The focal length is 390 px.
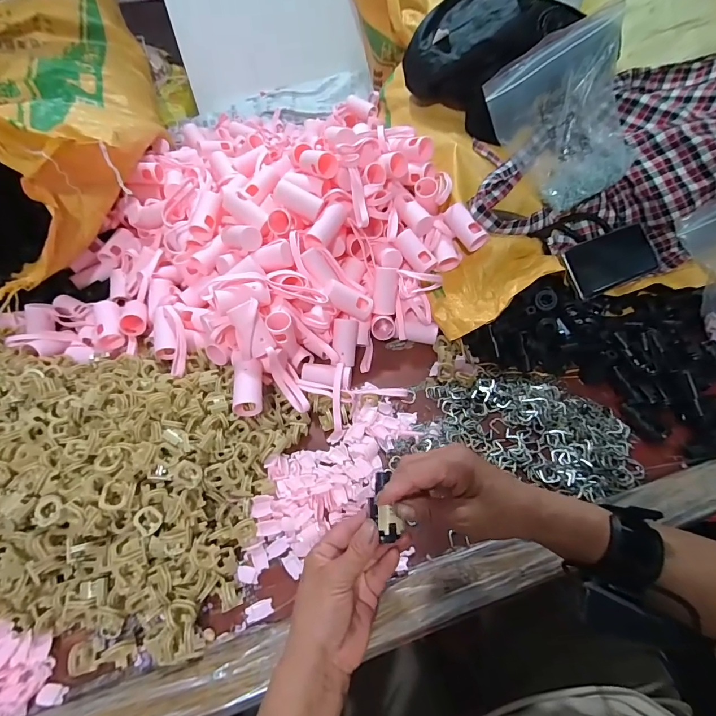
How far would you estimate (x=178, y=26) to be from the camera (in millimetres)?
836

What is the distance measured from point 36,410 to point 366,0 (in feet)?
3.04

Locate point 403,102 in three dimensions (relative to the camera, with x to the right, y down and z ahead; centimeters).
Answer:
(7.9, -44.7, 67.4)

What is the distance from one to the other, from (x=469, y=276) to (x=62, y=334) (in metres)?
0.57

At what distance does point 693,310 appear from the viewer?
544 mm

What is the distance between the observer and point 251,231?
1.613ft

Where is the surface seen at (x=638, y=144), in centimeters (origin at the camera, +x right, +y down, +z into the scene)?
(39.5, -30.1, 54.4)

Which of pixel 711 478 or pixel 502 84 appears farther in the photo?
pixel 502 84

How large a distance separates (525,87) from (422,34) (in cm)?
20.0

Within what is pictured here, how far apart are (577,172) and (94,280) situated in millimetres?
743

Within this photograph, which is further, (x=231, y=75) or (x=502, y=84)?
(x=231, y=75)

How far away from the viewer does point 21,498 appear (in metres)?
0.35

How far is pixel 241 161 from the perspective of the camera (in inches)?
24.30

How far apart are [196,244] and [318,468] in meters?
0.36

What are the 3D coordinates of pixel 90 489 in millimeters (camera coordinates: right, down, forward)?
(-251, 123, 360)

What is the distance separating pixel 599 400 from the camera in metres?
0.48

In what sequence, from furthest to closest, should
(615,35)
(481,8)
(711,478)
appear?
(481,8) → (615,35) → (711,478)

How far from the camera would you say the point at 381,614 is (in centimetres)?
33.9

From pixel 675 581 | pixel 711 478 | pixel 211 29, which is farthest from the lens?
pixel 211 29

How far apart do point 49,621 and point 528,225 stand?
66.1cm

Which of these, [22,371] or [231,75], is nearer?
[22,371]

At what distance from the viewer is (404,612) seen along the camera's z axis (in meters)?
0.34

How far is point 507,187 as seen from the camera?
548 millimetres
